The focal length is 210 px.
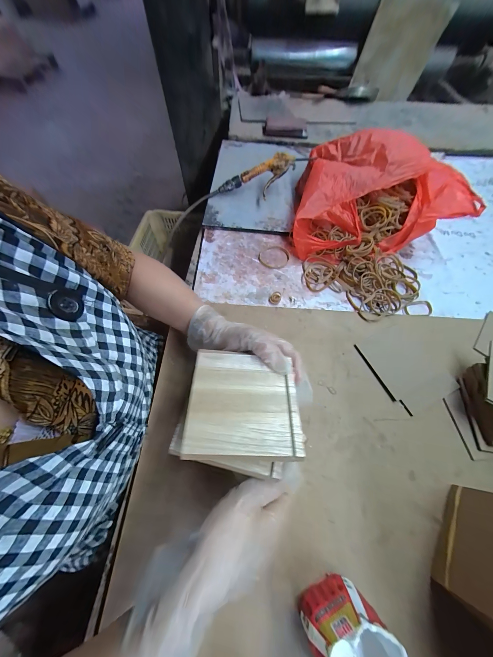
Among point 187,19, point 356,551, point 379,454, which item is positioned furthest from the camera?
point 187,19

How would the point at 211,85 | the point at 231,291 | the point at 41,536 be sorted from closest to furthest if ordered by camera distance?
the point at 41,536, the point at 231,291, the point at 211,85

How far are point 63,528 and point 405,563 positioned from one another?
0.356 metres

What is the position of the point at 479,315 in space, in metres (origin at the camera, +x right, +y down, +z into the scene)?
(0.461, -0.025, 0.423)

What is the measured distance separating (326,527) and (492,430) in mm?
273

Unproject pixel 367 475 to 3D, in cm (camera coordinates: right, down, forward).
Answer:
(16.6, 20.1, 29.3)

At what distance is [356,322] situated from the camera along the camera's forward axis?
0.400m

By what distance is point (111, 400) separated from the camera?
165mm

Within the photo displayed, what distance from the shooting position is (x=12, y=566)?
130 millimetres

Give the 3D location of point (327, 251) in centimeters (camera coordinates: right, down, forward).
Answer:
(18.0, -17.0, 47.7)

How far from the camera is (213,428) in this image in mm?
198

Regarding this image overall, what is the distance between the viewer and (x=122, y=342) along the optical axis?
0.688 feet

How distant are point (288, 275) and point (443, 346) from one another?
309 millimetres

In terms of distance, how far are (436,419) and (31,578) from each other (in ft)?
1.557

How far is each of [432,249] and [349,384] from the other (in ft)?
1.384

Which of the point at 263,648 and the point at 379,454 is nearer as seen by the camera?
the point at 263,648

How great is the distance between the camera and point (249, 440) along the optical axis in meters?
0.195

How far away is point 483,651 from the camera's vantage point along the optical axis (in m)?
0.229

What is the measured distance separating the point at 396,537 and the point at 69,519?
13.72 inches

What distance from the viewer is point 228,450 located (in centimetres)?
18.8

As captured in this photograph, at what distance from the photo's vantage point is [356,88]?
869 millimetres

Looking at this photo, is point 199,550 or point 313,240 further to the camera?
point 313,240

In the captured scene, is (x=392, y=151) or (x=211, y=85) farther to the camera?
(x=211, y=85)
